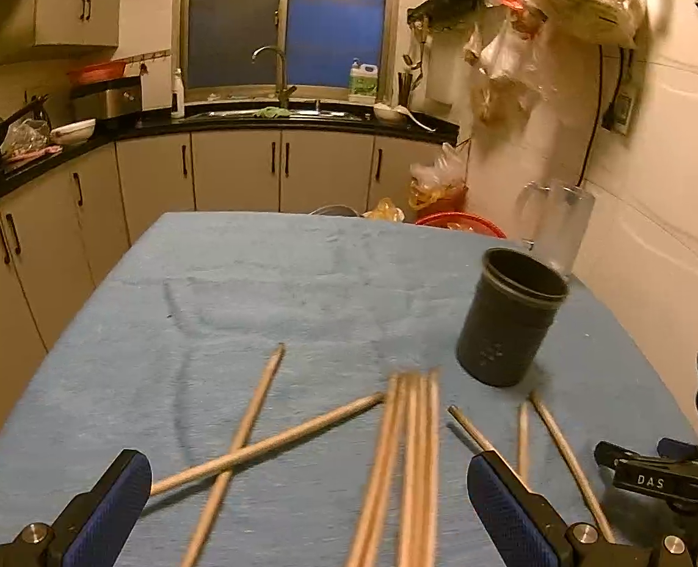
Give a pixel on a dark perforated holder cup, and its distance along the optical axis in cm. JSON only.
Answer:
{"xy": [510, 322], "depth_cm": 27.8}

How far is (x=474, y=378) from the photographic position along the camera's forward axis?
31.5 centimetres

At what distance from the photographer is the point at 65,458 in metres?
0.181

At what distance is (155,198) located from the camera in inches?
57.19

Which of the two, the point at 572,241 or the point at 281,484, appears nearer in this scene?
the point at 281,484

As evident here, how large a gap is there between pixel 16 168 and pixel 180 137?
671mm

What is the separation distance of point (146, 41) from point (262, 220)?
180.5 cm

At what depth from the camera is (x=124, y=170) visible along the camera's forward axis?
53.63 inches

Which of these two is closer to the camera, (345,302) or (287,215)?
(345,302)

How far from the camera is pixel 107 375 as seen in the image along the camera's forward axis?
254 mm

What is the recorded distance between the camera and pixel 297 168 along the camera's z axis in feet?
4.807

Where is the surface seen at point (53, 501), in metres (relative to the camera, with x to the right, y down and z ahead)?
(-0.186, 0.131, 0.151)

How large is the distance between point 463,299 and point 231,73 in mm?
1935

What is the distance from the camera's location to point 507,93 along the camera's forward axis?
0.957 m

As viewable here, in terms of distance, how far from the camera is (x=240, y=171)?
144.6 centimetres

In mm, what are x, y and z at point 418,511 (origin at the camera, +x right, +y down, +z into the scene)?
(46, 135, 195)

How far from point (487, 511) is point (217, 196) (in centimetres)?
158.1

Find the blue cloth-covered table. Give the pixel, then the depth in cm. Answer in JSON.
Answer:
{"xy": [246, 305], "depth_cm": 36.3}

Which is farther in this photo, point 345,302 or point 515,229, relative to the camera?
point 515,229
